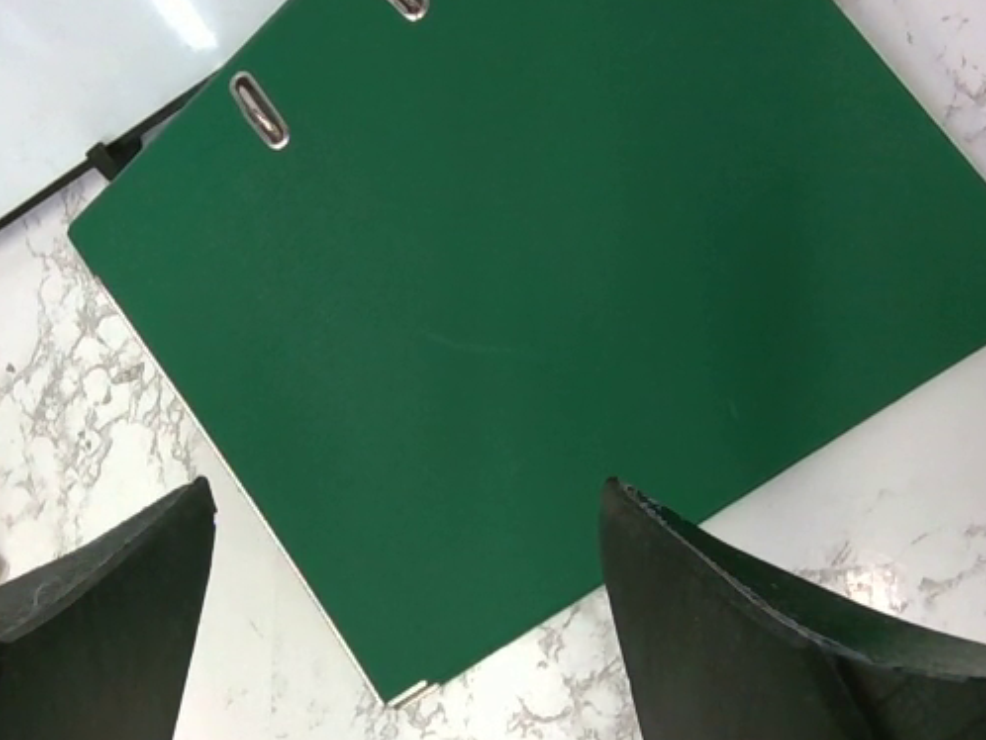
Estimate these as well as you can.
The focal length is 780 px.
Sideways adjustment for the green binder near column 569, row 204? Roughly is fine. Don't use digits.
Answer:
right seven centimetres
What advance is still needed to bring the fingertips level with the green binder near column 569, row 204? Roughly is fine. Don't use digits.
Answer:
eighteen centimetres
